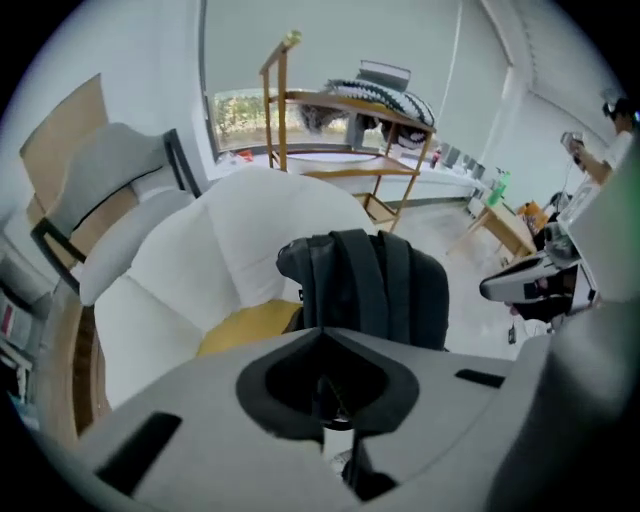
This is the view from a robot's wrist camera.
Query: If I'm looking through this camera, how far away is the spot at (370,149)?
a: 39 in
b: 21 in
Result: a
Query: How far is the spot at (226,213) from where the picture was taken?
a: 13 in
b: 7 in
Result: a
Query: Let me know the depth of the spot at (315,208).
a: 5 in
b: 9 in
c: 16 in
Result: c
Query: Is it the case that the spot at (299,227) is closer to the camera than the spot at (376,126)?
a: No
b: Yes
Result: b
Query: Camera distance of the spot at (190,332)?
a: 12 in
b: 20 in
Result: a
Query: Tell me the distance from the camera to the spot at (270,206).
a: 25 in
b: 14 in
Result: b
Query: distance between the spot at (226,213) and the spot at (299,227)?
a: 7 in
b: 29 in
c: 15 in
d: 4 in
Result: a
